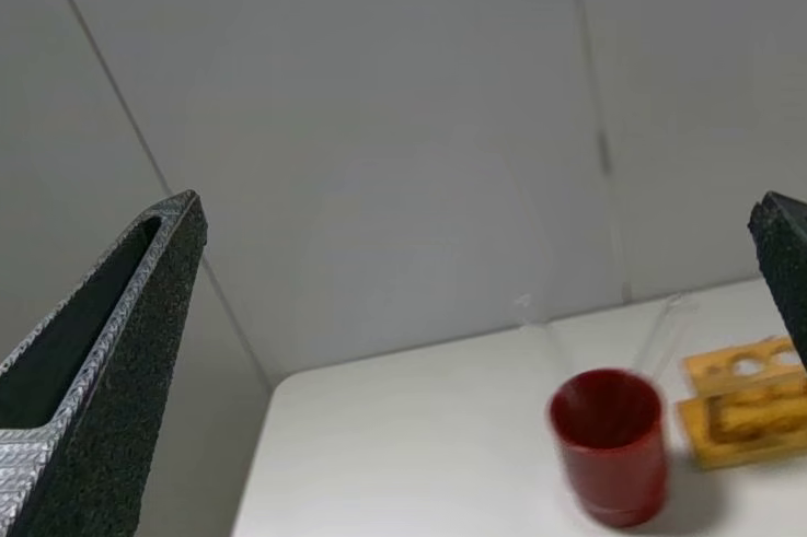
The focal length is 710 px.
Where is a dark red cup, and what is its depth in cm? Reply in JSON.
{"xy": [608, 406], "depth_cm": 53.7}
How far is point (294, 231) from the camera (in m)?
0.688
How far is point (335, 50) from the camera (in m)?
0.590
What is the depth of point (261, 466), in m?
0.660
